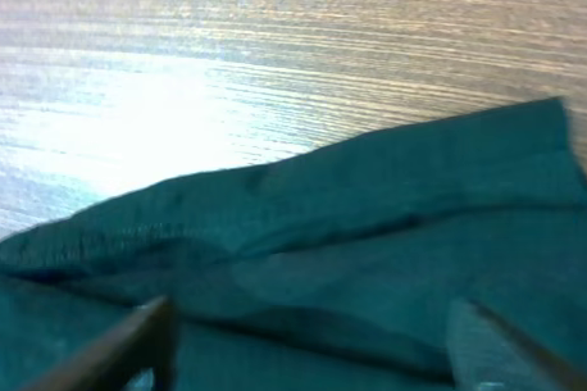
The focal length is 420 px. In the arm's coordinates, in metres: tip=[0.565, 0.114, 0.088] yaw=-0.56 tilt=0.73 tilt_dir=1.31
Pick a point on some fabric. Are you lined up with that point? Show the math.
Fabric: pixel (324, 255)
Going straight down, the gripper lands at: (375, 299)
Gap right in the image ~ -0.022 m
Gap up in the image ~ 0.019 m
Image right, in the arm's axes = (cos(yaw), sin(yaw)) = (cos(-0.56), sin(-0.56)) = (0.847, -0.531)
Image up, in the arm's axes = (-sin(yaw), cos(yaw)) = (0.531, 0.847)
Move = gap right * image right + gap up * image up = -0.022 * (0.847, -0.531) + 0.019 * (0.531, 0.847) = (-0.009, 0.028) m
Goal = tip + move = (0.565, 0.114) + (-0.009, 0.028) = (0.556, 0.142) m
Distance to move = sqrt((-0.009)**2 + 0.028**2) = 0.029 m
Lined up (within 0.02 m)? 0.029 >= 0.02, so no
